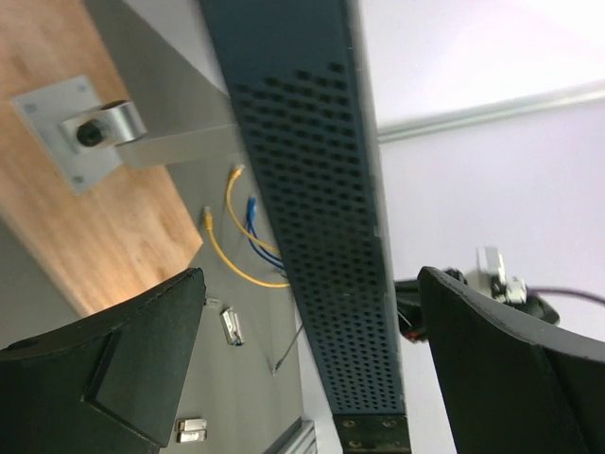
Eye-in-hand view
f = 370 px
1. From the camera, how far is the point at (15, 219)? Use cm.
31.1 cm
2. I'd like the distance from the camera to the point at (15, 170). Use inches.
12.4 in
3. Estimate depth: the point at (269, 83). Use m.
0.114 m
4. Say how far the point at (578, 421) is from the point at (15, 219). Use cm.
38.7 cm
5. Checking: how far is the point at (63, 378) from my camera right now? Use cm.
6.7 cm
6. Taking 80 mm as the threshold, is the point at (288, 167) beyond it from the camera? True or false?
true
